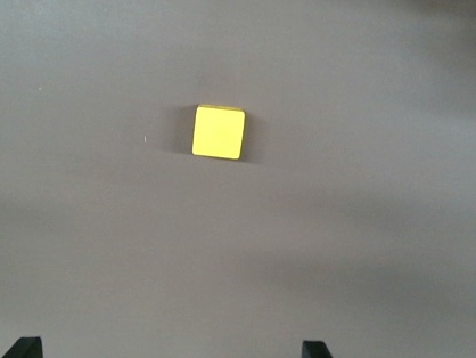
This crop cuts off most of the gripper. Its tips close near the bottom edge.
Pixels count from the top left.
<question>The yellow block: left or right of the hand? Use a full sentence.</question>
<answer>To grasp the yellow block, the jaws have to slide right.</answer>
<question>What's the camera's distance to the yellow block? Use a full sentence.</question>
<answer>The camera sees the yellow block at a depth of 17.9 in.</answer>
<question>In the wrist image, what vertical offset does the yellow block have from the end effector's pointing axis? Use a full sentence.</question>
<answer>Aligning the fingers with the yellow block, as seen in the wrist camera, takes a vertical move of 3.7 in up.</answer>
